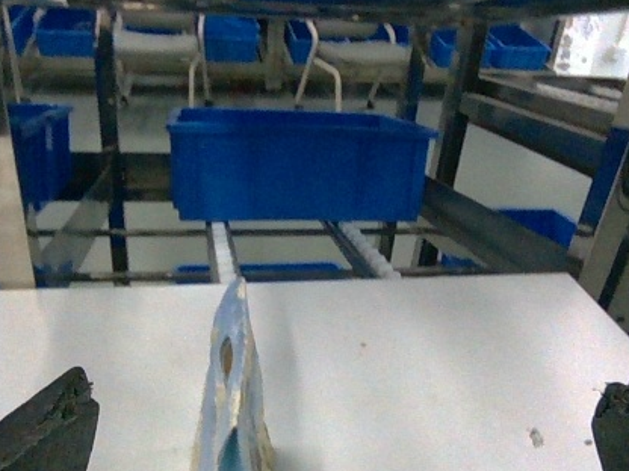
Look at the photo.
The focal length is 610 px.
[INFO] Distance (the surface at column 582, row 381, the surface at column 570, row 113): 54.9cm.
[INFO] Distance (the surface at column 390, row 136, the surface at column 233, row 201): 29.7cm.
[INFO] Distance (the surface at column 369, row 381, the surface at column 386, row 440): 6.9cm.
